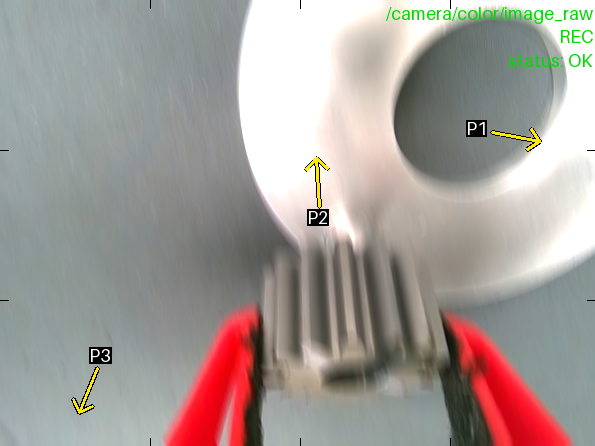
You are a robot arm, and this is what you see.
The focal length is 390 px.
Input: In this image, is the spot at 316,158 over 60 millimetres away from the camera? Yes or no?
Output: yes
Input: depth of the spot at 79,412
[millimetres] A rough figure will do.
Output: 173 millimetres
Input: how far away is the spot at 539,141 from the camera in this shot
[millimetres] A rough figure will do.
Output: 121 millimetres
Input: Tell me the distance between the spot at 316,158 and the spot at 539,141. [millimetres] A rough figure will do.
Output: 71 millimetres
